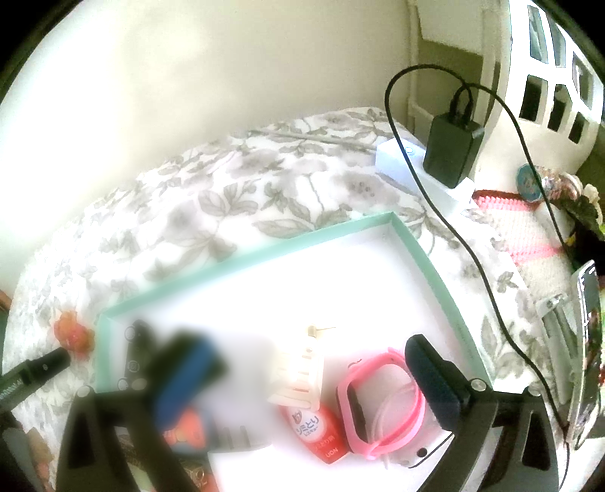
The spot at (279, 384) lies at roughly 10.6 cm from the camera.
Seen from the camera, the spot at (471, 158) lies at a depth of 15.6 cm.
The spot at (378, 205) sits 22.0 cm from the camera.
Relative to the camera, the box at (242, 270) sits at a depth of 17.9 cm.
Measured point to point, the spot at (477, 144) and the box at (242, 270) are 23.3 cm apart.
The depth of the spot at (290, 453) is 11.7 cm.
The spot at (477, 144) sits 14.3 cm from the camera.
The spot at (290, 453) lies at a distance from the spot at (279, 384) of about 6.4 cm.
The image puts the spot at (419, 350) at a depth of 8.5 cm.
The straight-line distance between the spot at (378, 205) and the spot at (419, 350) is 16.8 cm.
